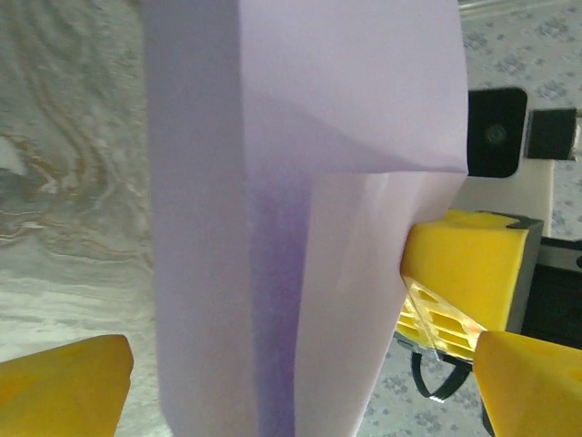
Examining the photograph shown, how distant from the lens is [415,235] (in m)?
0.102

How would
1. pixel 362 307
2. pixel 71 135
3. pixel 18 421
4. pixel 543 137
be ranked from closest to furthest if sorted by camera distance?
pixel 18 421 → pixel 362 307 → pixel 543 137 → pixel 71 135

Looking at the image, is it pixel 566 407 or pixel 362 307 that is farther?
pixel 362 307

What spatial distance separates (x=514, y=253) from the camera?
104 mm

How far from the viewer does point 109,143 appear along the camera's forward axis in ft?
0.743

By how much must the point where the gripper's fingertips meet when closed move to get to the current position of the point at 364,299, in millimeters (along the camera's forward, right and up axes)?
(-1, 16, 14)

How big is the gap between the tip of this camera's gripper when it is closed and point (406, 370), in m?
0.685

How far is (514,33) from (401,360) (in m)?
0.652

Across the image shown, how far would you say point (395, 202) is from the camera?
9.3 cm

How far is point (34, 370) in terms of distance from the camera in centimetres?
7.1

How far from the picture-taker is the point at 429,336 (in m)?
0.132

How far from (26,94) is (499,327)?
0.234 meters

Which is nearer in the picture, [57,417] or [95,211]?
[57,417]

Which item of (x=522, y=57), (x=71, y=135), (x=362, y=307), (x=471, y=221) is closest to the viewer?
(x=362, y=307)

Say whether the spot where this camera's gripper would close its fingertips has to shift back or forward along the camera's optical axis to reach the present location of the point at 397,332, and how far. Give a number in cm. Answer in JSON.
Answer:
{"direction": "forward", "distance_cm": 5.4}

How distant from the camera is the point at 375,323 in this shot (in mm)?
97

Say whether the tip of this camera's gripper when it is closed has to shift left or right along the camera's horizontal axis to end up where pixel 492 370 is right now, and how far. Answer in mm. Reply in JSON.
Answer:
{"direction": "right", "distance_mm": 46}

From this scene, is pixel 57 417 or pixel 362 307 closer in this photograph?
pixel 57 417

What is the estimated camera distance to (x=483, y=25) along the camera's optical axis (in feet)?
2.219

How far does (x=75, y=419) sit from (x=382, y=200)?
0.269 feet

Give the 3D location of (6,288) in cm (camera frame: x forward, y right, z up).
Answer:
(17.6, -14.4, -3.4)

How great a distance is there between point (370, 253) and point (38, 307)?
0.190 meters

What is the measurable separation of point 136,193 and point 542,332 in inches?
9.57

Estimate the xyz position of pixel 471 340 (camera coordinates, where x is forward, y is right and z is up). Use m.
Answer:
(0.114, 0.057, -0.039)

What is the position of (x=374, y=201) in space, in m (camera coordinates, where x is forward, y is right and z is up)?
(0.087, 0.019, 0.004)

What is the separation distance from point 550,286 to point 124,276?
240 millimetres

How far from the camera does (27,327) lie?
0.607 ft
